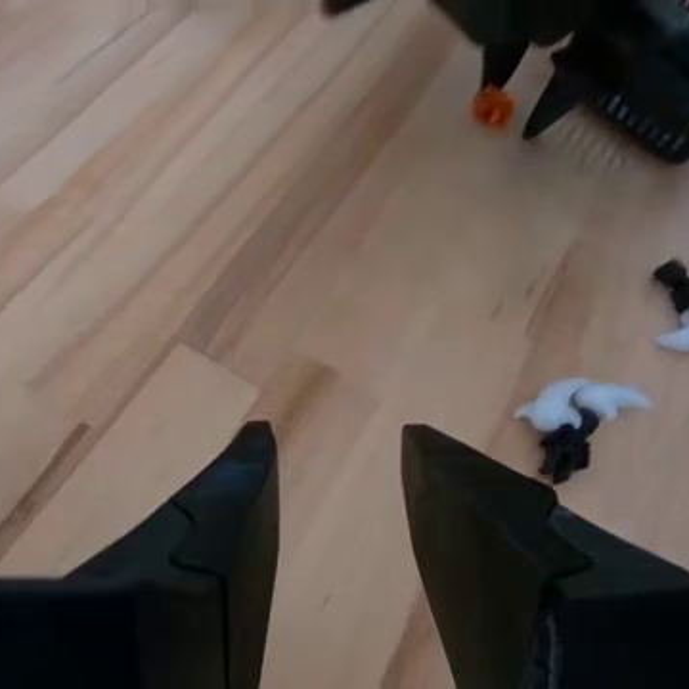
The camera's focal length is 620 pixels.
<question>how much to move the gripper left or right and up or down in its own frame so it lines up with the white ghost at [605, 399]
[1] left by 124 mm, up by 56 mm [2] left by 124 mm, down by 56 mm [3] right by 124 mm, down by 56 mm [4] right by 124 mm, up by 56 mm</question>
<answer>[3] right by 124 mm, down by 56 mm</answer>
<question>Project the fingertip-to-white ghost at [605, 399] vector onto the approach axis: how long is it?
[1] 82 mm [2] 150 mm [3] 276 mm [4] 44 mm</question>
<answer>[2] 150 mm</answer>
